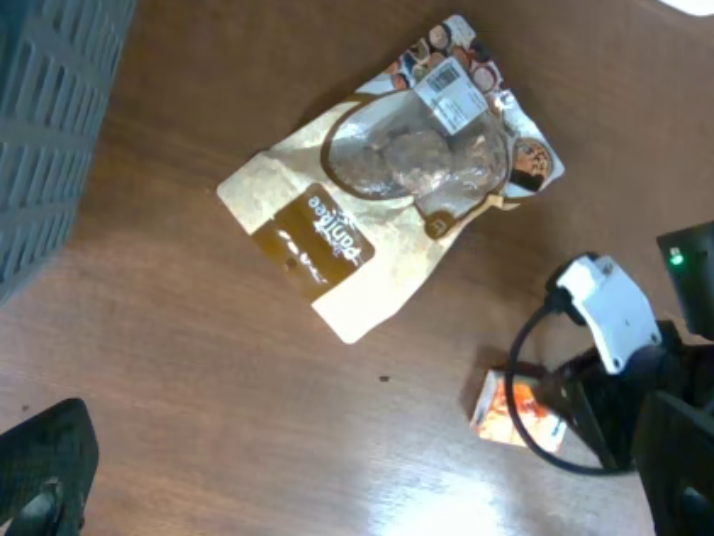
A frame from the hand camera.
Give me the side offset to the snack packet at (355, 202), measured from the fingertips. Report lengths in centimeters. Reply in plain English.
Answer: About 1.2 cm left, I think.
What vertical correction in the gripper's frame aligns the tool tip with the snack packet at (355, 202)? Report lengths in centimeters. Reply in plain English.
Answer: You'd move 8.8 cm down.
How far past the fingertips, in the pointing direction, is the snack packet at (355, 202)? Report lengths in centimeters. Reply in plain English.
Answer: About 30.5 cm along the axis.
